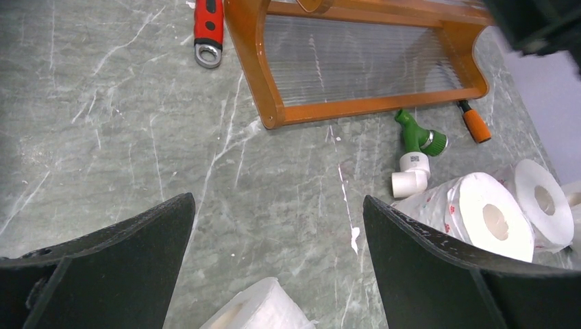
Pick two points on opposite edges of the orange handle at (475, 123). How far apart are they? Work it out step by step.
Real size ≈ 6.5 cm
Endpoints: (468, 110), (484, 141)
Apparent size = √((484 − 468)² + (141 − 110)²) = 35 px
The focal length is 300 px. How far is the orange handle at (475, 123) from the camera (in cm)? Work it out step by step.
Depth = focal length × real size ÷ apparent size = 300 × 6.5 ÷ 35 = 55.7 cm
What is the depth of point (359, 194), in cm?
38.7
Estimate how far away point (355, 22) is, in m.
0.520
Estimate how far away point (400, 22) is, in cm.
58.5
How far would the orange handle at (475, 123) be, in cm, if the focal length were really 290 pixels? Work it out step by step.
Depth = focal length × real size ÷ apparent size = 290 × 6.5 ÷ 35 = 53.9 cm
